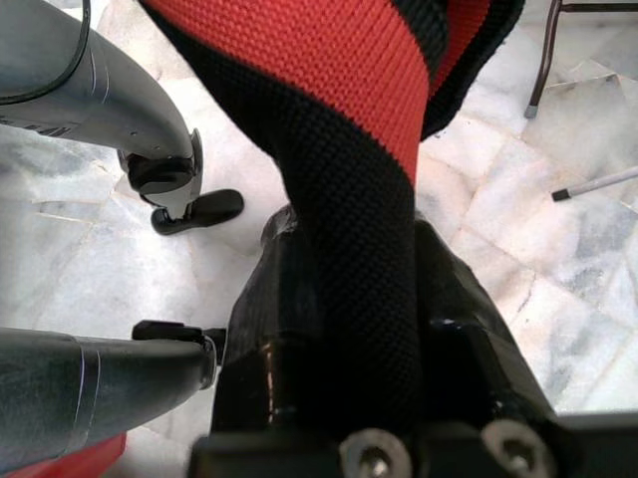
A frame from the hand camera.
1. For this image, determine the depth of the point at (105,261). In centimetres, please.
81.5 centimetres
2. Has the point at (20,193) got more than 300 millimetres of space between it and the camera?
yes
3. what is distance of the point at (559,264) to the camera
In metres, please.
0.902 metres
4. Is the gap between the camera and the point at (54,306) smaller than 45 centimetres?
no
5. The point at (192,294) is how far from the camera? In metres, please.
0.807 metres
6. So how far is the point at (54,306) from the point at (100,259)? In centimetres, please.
12.4 centimetres
